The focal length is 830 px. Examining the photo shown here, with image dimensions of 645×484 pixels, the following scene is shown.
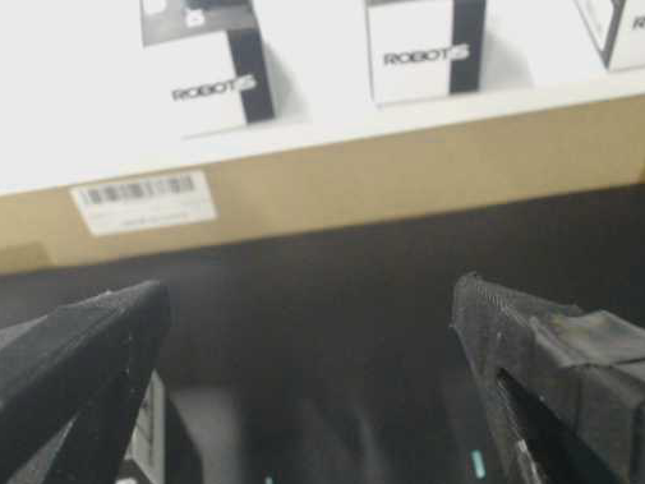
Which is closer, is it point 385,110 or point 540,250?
point 385,110

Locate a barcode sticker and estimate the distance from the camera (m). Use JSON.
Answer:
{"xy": [143, 203], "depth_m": 0.429}

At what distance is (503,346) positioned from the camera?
133 millimetres

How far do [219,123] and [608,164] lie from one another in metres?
0.214

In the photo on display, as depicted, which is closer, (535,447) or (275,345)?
(535,447)

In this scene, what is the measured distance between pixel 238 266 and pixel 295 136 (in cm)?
10.6

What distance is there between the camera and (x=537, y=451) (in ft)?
0.431

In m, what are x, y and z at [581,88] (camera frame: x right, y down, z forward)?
(0.115, -0.068, 0.376)

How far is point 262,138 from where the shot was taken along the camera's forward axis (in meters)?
0.373

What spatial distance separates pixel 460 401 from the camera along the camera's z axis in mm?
398

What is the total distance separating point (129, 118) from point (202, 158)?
0.138 feet

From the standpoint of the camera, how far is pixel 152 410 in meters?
0.381

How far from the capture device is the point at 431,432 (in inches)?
15.35

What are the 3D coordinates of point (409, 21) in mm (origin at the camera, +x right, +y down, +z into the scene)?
(35, -88, 336)

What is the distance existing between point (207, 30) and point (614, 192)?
252 millimetres

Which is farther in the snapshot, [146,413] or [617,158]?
[617,158]

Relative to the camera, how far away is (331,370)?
41.3 centimetres

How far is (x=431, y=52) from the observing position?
35.0 cm

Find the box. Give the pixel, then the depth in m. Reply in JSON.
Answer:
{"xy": [151, 442], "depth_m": 0.373}
